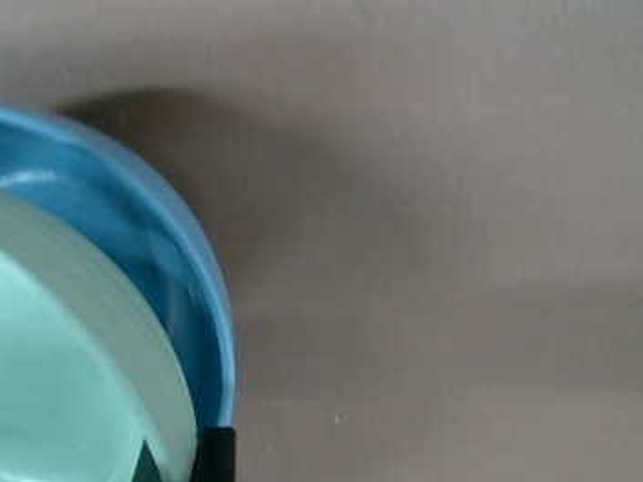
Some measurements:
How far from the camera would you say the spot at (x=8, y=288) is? ~16.1 centimeters
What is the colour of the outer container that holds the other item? Blue.
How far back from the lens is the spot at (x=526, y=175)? ~20.6 centimeters
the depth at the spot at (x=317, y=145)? ~20.7 centimeters
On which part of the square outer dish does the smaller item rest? The outer dish is round, not square.
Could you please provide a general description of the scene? Two round, bowl-like items are partly visible at the left edge, one resting inside the other, with dark gripper parts near the bottom. The rest of the view is an empty surface with soft shadows falling across it.
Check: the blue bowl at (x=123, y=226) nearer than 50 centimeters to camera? yes
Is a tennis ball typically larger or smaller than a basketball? Smaller.
